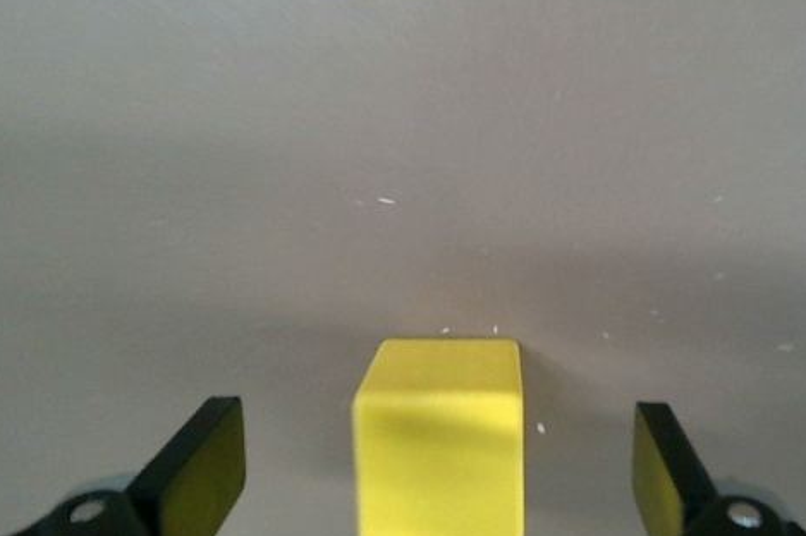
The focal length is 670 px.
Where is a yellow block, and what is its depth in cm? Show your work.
Position in the image: (437, 413)
Endpoints: (354, 446), (521, 446)
Size in pixels = 521 - 354 = 167 px
Actual size ≈ 4.9 cm
Distance from the camera = focal length * actual size / size in pixels = 670 * 4.9 / 167 = 19.7 cm
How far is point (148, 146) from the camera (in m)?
0.236
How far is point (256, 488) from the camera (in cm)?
24.8
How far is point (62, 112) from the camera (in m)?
0.237
